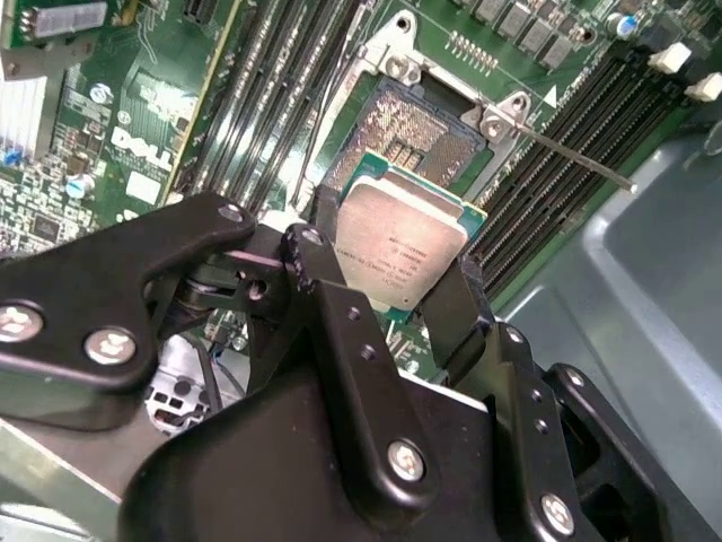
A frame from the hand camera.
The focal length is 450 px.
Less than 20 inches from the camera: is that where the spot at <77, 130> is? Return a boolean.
true
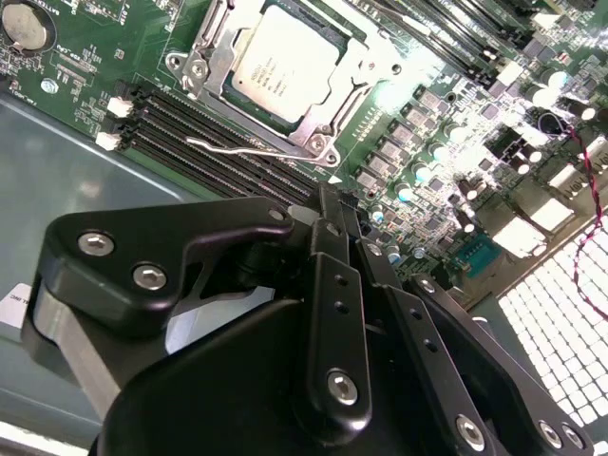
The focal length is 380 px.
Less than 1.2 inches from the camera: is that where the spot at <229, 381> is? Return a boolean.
false
